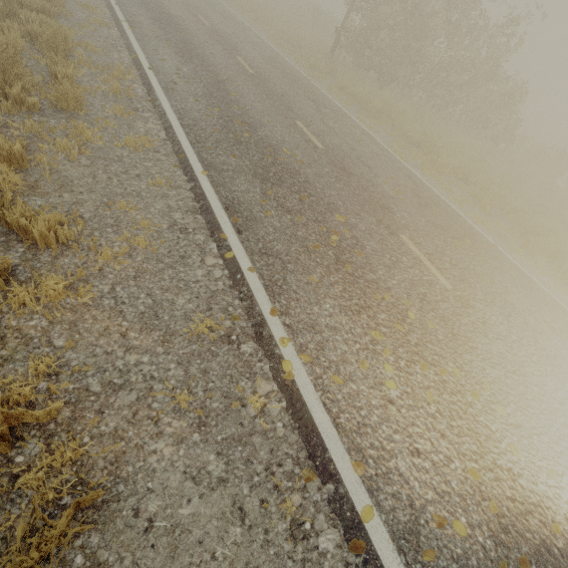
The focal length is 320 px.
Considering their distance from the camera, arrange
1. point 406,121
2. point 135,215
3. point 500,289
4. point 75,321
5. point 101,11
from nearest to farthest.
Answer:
point 75,321
point 135,215
point 500,289
point 101,11
point 406,121

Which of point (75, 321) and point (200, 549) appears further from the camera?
point (75, 321)

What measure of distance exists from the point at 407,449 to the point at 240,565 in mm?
1919

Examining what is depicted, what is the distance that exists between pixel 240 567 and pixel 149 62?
35.5 feet

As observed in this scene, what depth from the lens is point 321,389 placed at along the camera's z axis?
11.6ft

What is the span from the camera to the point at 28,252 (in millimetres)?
3739

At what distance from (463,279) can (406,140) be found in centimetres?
922

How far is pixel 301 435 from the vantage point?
3225 millimetres

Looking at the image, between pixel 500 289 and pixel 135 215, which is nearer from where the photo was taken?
pixel 135 215

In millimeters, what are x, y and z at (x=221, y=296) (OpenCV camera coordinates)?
(-805, 166, 4175)

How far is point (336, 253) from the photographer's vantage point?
17.6 feet

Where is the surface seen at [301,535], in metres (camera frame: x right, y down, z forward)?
(0.15, 2.15, 2.67)

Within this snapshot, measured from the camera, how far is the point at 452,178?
11027mm

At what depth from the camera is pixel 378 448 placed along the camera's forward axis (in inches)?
128

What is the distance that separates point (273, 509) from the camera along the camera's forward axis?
275cm

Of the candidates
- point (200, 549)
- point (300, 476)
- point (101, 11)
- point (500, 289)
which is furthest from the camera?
point (101, 11)

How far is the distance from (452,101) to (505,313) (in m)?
17.0

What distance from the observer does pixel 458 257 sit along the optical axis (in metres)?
6.77

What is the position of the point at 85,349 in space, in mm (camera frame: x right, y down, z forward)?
(-1956, 647, 3189)

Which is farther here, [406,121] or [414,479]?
[406,121]

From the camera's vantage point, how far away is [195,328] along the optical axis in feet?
12.3

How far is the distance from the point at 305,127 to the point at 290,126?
582 mm

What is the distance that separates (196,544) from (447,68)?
2177cm
